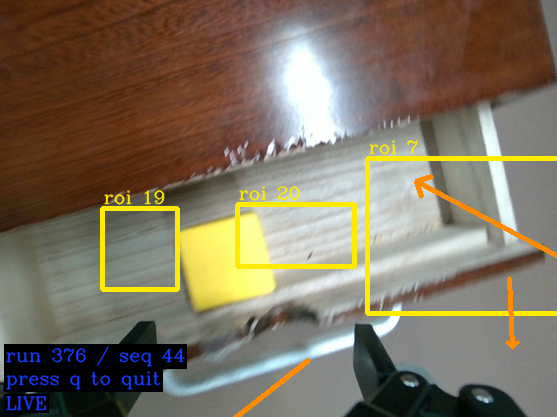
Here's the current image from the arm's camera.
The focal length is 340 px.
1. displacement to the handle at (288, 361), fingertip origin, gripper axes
17 mm to the right, 52 mm down, 60 mm forward.
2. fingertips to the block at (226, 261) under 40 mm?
No.
